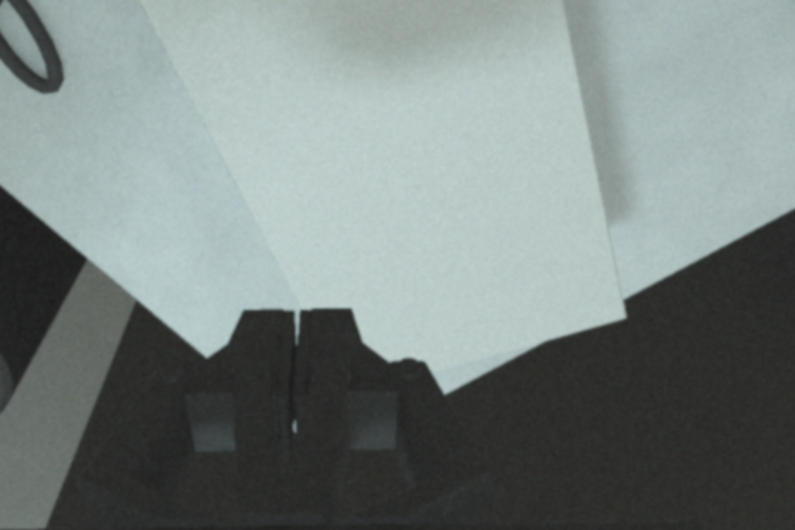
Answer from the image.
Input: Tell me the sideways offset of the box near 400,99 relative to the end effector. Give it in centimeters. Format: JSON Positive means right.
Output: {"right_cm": 3.1}
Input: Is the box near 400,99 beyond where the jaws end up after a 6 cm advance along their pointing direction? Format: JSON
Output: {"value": true}
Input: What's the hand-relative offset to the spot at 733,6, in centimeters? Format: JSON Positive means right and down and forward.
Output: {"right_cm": 17.4, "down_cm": -3.6, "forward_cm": 15.9}
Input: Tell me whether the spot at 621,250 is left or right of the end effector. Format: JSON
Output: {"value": "right"}
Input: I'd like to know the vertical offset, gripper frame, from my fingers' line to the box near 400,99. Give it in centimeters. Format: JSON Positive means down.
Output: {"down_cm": -2.0}
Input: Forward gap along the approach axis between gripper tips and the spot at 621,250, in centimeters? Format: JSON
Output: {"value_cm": 15.8}
